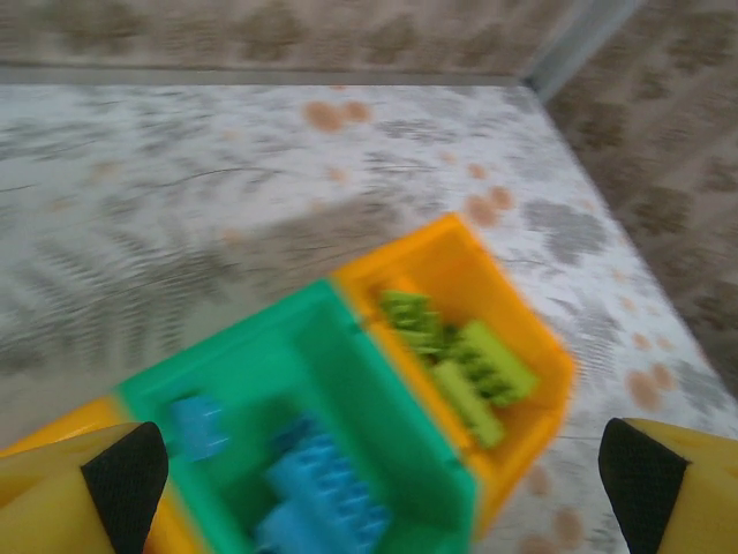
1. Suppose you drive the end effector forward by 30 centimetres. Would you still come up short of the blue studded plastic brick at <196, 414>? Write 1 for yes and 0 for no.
0
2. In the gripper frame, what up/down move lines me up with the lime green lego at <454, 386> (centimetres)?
13.0 centimetres down
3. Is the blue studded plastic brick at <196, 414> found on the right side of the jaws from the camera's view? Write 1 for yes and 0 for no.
0
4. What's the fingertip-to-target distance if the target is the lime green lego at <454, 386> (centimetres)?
22.6 centimetres
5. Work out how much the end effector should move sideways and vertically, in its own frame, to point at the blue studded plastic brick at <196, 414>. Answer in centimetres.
9.5 centimetres to the left, 9.6 centimetres down
